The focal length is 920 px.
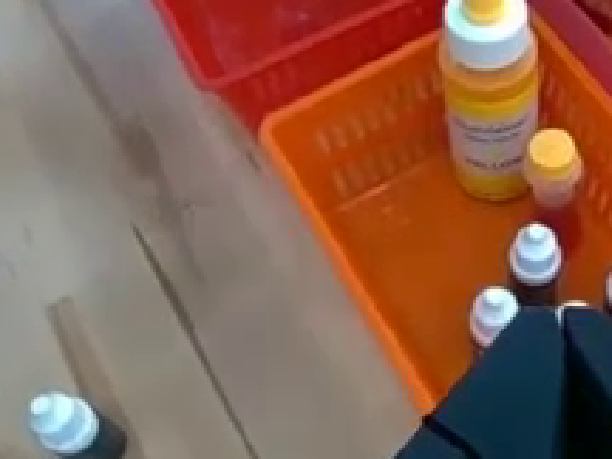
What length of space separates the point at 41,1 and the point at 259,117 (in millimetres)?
159

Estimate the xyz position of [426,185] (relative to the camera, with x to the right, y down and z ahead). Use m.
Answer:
(0.050, -0.018, 0.374)

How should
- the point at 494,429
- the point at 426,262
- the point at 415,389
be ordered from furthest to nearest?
the point at 426,262
the point at 415,389
the point at 494,429

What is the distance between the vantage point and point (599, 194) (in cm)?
33.6

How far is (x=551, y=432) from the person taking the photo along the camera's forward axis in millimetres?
72

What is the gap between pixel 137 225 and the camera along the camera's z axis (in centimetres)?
40.0

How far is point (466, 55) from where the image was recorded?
0.292 m

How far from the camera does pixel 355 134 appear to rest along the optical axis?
0.356 m

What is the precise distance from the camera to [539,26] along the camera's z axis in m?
0.331

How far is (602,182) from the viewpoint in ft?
1.086

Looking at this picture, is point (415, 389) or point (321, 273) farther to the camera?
point (321, 273)

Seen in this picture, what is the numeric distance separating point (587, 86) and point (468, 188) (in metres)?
0.070

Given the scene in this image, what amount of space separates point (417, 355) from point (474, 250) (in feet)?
0.158

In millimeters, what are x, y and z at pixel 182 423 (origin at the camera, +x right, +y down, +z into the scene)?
(-42, 70, 352)

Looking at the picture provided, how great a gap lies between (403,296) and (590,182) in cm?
8.4

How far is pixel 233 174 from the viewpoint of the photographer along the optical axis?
40.2cm

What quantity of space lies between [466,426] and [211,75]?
1.147ft

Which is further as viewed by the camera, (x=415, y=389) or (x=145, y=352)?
(x=145, y=352)

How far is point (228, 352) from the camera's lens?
362 millimetres

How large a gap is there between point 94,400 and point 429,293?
0.428ft

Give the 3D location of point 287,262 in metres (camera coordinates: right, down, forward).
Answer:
(-0.005, 0.013, 0.376)

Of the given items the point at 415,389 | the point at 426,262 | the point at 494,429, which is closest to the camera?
the point at 494,429
